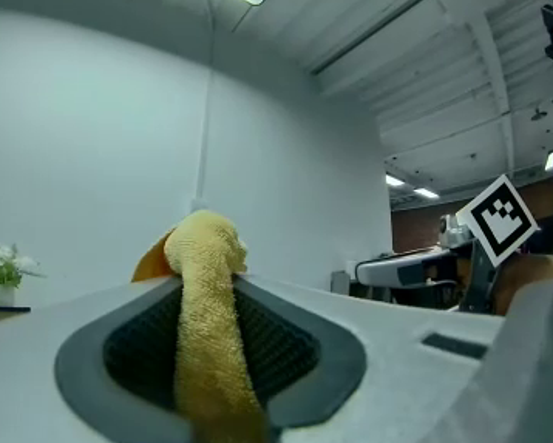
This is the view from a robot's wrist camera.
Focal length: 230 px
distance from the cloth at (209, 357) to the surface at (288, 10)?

169.7 cm

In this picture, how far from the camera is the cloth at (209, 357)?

9.0 cm

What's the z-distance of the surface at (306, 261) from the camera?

153.0 cm

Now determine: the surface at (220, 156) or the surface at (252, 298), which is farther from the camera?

the surface at (220, 156)

